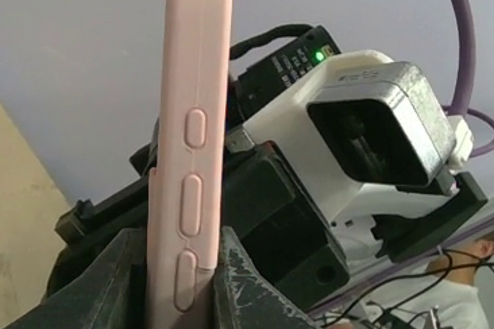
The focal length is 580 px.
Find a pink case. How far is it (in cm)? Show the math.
Pixel: (182, 236)
Endpoints: (149, 200), (219, 204)
Size in pixels = sqrt((219 - 149)^2 + (204 - 200)^2) = 70 px
Real size ≈ 1.2 cm
Distance = focal length * real size / size in pixels = 580 * 1.2 / 70 = 9.9 cm
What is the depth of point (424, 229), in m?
0.526
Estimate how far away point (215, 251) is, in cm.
9.8
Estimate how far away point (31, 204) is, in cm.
69.7
